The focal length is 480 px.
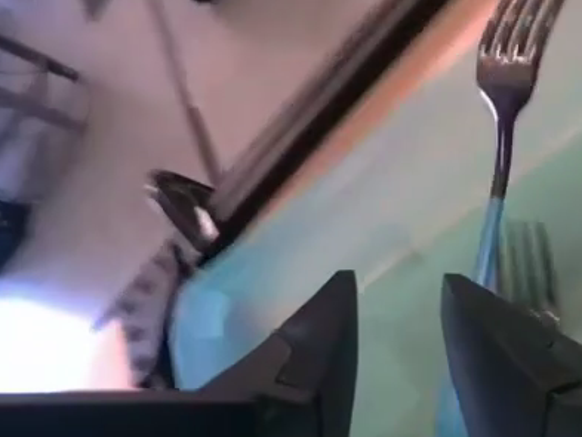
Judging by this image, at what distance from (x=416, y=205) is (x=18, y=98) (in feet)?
9.809

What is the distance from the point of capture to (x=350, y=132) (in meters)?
0.255

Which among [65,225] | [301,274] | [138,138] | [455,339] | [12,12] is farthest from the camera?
[12,12]

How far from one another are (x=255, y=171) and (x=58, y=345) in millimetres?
2485

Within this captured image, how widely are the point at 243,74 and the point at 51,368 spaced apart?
165.5 centimetres

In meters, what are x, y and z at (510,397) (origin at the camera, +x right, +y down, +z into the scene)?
(0.032, 0.026, 0.067)

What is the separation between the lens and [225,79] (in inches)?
80.14

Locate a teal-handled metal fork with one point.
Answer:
(501, 147)

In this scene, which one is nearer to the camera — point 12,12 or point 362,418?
point 362,418

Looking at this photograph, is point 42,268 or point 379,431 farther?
point 42,268

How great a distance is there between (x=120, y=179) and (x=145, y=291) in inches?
89.41

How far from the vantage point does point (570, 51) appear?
0.176m

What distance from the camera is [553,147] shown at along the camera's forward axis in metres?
0.173

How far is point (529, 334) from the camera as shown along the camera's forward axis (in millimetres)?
71

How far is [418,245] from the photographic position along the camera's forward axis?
0.200 meters

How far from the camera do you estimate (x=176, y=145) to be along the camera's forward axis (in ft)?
7.087

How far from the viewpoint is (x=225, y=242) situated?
288mm

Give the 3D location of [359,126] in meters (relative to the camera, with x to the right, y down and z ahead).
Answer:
(0.037, -0.049, 0.251)
